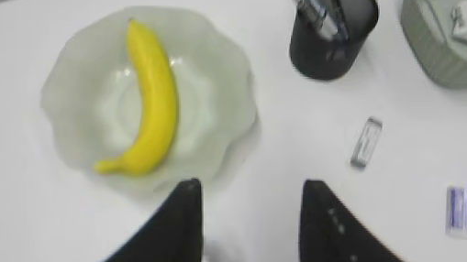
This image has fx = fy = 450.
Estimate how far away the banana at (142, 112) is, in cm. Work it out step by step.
Real span ≈ 14.6 cm
Endpoints: (128, 174), (160, 43)
Span in the image = sqrt((160 - 128)^2 + (174 - 43)^2) = 135 px
Depth = focal length * real span / span in the image = 450 * 14.6 / 135 = 48.7 cm
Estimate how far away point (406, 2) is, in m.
0.51
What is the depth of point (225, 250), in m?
0.45
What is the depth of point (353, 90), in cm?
51.8
